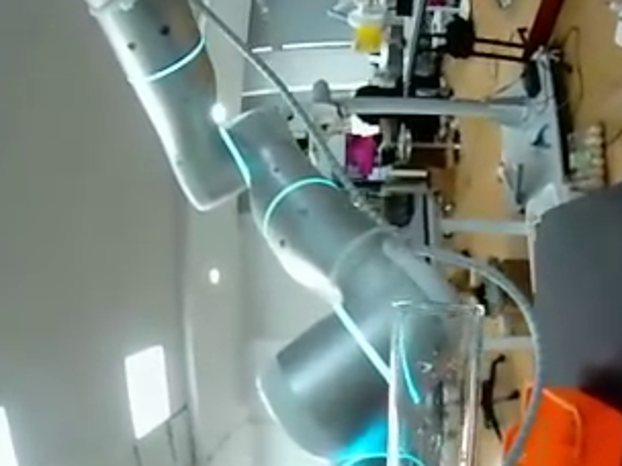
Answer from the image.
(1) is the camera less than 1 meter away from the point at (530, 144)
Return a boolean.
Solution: False
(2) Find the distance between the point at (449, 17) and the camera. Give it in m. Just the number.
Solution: 3.84
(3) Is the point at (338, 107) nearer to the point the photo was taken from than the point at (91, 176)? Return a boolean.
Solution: True
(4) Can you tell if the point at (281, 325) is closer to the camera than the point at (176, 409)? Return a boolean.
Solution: False
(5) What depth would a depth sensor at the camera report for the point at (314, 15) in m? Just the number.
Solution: 5.75
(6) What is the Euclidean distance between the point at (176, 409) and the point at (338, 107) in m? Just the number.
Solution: 2.79
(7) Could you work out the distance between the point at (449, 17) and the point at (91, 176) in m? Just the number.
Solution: 3.48
